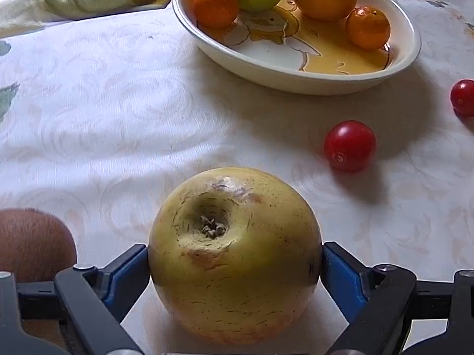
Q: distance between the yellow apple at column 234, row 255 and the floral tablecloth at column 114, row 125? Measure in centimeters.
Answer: ~14.1 cm
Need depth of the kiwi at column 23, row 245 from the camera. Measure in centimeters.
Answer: ~13.4 cm
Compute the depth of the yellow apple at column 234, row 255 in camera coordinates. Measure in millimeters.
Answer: ~112 mm
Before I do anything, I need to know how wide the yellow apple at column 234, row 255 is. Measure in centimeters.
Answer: ~5.9 cm
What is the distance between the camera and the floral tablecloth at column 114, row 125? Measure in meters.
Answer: ~0.221 m
